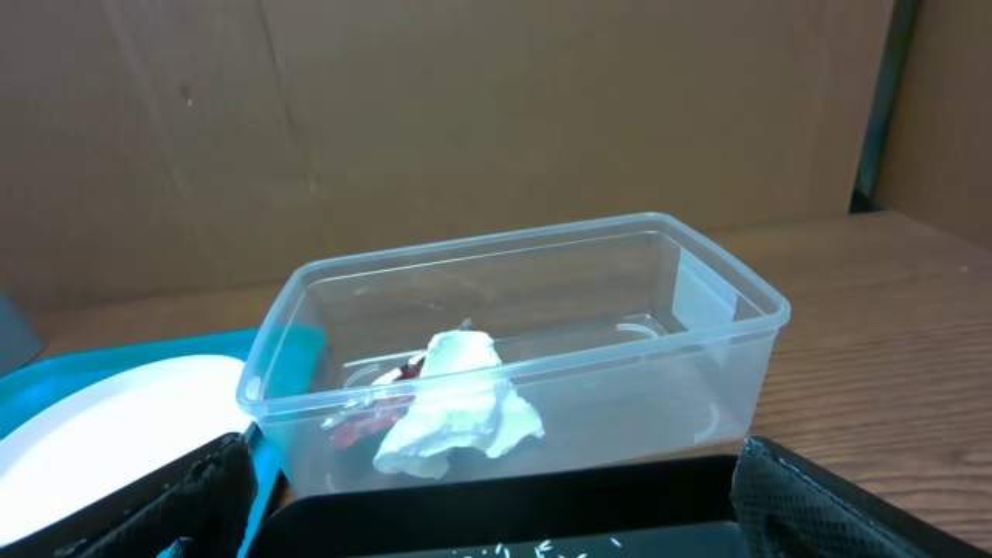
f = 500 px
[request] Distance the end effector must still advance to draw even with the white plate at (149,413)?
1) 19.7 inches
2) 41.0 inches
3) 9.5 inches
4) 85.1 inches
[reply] 3
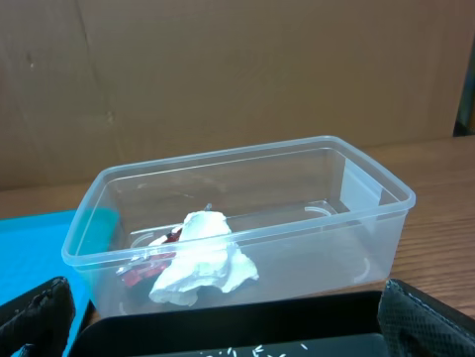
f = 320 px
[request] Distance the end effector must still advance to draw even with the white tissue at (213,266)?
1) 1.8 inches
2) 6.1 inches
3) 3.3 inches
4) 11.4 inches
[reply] 2
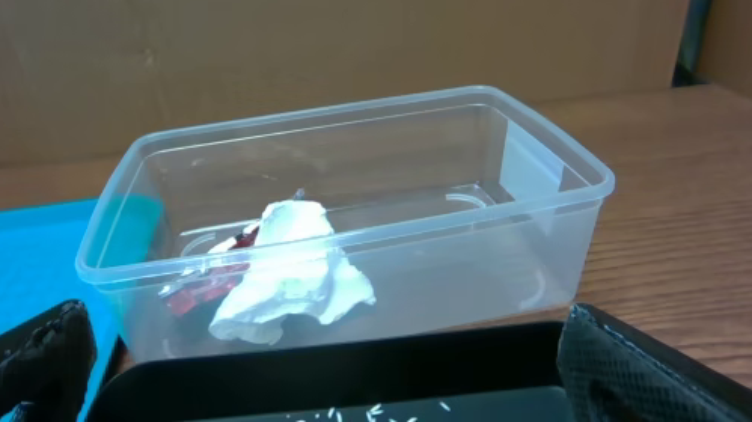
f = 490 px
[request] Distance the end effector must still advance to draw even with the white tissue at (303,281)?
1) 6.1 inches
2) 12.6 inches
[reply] 1
